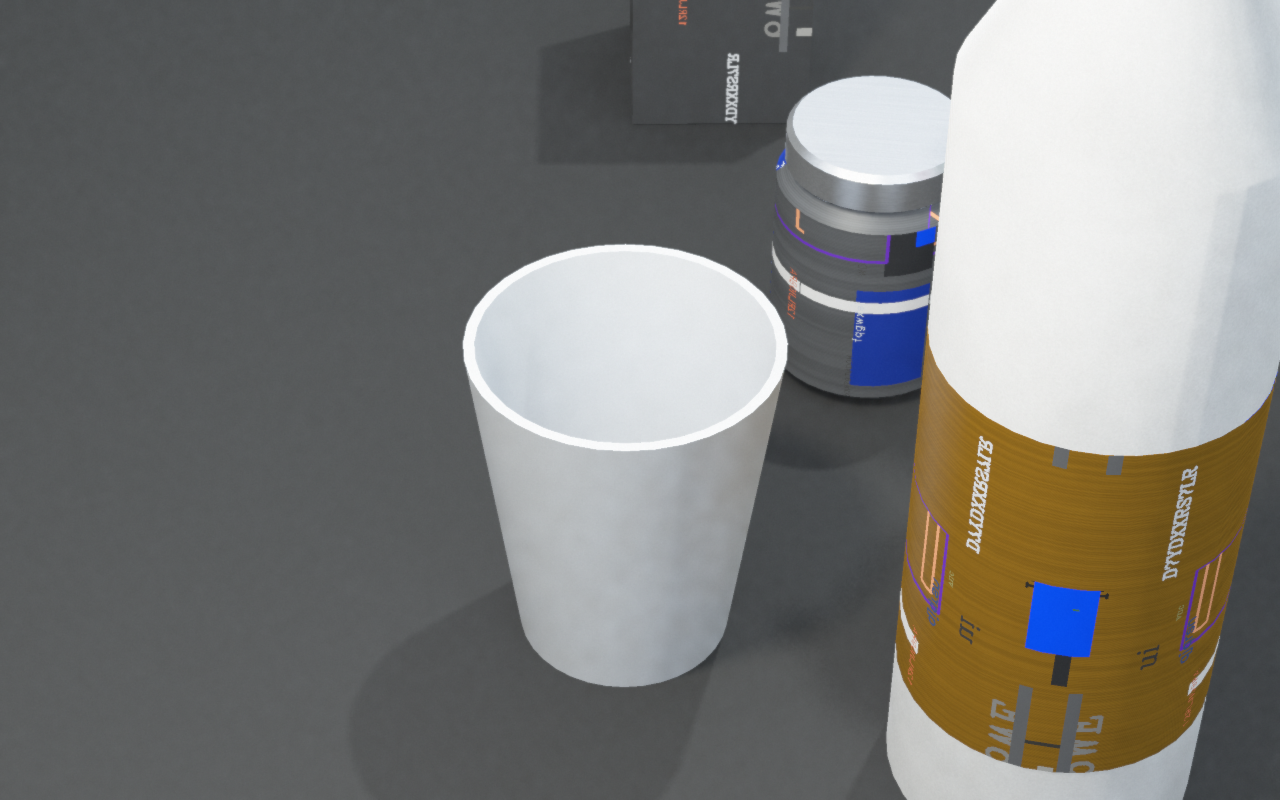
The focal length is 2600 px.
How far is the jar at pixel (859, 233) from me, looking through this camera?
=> Around 82.8 centimetres.
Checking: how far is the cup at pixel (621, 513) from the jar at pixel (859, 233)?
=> Around 15.7 centimetres.
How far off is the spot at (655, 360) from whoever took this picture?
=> Around 78.5 centimetres.
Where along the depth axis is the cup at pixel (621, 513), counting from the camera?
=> Around 71.9 centimetres.
